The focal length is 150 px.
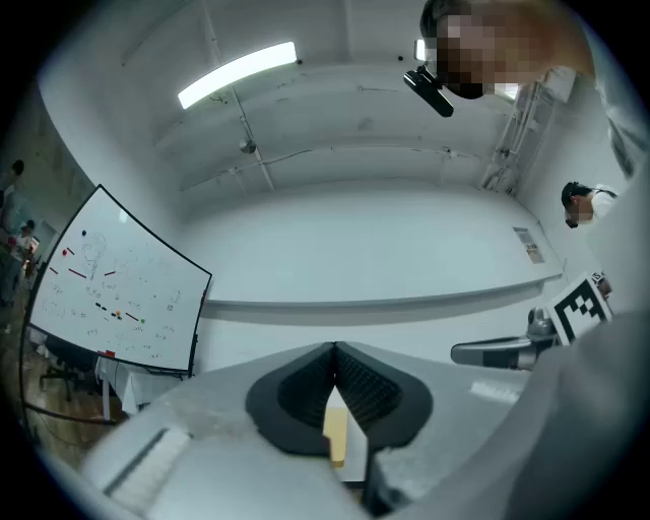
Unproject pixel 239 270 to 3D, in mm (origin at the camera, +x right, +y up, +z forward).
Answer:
(-805, -80, 1278)

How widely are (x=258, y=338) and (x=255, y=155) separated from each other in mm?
1995

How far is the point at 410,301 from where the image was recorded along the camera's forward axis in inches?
40.52

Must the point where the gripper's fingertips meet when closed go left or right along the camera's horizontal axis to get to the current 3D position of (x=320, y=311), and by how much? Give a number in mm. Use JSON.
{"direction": "left", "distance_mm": 64}

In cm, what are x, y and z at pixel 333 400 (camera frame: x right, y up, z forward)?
(4.1, -95.0, 83.1)

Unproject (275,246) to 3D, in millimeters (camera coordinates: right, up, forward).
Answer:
(-479, 145, 1365)

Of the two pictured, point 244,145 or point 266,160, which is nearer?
point 244,145

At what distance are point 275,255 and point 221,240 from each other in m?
0.814

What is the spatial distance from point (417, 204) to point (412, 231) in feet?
1.406

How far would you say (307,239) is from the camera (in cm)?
136.0

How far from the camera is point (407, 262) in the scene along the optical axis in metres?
1.108

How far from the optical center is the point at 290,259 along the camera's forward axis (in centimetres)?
126.3

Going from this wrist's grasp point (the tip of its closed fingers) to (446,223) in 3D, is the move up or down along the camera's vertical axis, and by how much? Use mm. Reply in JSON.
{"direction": "up", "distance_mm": 428}

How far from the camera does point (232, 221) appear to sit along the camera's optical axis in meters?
1.695

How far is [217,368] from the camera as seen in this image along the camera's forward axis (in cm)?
97.9

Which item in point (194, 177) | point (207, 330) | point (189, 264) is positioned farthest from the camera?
point (194, 177)

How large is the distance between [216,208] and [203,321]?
165.2 centimetres

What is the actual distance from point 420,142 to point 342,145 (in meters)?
0.973

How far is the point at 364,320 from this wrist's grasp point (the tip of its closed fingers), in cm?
107.6

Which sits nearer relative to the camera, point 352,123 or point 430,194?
point 352,123

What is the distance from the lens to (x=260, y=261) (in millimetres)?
1297

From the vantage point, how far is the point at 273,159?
4.958 feet

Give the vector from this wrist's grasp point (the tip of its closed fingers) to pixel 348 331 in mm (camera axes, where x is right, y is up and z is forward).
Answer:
(147, -457, 944)

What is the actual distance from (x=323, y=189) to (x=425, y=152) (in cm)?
132.5

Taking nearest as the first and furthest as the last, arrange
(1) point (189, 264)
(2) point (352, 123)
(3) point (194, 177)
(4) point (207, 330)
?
1. (1) point (189, 264)
2. (4) point (207, 330)
3. (2) point (352, 123)
4. (3) point (194, 177)

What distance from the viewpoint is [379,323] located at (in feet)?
3.449

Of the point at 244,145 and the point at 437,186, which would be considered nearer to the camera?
the point at 244,145
